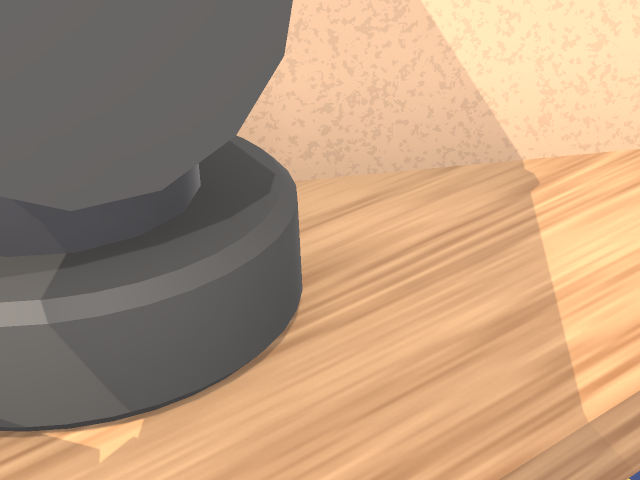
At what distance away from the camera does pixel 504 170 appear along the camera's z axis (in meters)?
0.399

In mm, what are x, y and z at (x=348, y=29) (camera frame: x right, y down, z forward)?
(9, -69, 378)

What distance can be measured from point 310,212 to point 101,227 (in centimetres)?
11.0

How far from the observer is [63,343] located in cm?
25.7

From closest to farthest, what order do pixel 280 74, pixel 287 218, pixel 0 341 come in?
pixel 0 341, pixel 287 218, pixel 280 74

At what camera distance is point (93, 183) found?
25.5 centimetres

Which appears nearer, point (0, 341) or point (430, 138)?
point (0, 341)

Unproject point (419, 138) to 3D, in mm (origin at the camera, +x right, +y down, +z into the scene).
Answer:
(35, -35, 398)

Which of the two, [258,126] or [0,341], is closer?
[0,341]

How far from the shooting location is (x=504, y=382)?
28.1cm

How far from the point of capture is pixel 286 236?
0.295 meters

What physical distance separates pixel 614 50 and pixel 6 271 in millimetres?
227

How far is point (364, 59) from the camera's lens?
0.383 m

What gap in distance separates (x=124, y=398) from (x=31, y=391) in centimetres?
2.1

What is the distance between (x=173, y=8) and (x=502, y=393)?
119 millimetres

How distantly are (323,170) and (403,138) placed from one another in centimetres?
3.0

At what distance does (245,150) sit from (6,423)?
10.8 centimetres

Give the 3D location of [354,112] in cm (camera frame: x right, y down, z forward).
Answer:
(1.2, -4.3, 39.1)

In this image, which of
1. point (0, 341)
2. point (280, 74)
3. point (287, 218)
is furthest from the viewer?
point (280, 74)

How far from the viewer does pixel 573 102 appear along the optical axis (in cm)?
40.0

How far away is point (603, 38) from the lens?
0.392m

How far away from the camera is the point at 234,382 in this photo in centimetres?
28.6
